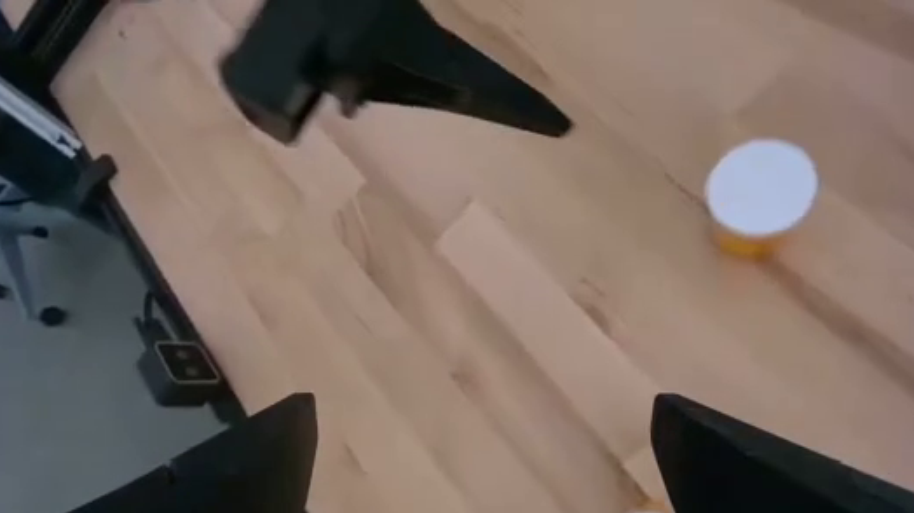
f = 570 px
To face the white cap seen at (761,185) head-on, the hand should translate 13.7 centimetres to the right and 2.2 centimetres up.
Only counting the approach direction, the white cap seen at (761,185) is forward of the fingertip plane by 16.6 centimetres.
